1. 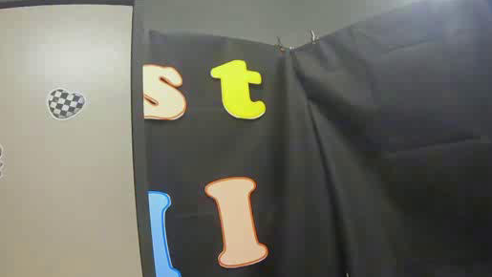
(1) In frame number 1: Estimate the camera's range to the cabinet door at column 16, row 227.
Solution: Looking through the camera, the cabinet door at column 16, row 227 is about 10.3 inches away.
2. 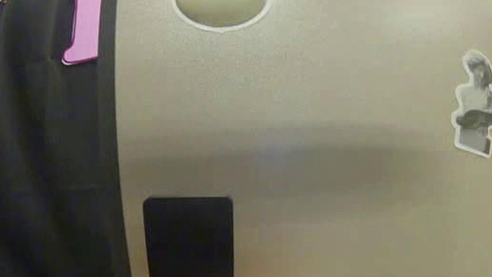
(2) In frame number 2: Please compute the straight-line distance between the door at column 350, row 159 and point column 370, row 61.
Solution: The door at column 350, row 159 and point column 370, row 61 are 2.2 inches apart.
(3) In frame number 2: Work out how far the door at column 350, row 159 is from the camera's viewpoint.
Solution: From the lens, the door at column 350, row 159 is about 5.3 inches away.
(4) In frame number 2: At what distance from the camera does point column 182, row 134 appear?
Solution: Point column 182, row 134 appears at a camera distance of 5.4 inches.
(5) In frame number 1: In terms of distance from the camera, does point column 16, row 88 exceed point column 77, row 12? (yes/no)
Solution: no
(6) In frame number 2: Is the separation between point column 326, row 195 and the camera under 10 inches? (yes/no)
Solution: yes
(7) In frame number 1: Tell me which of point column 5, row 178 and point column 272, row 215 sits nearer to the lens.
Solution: Of point column 5, row 178 and point column 272, row 215, nearest the camera position is point column 5, row 178.
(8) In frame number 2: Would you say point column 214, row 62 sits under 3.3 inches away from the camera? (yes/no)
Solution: no
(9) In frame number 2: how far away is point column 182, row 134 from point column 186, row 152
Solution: The distance from point column 186, row 152 to point column 182, row 134 is 0.4 inches.
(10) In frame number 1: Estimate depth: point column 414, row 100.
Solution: The z-distance from the camera to point column 414, row 100 is 31.0 inches.
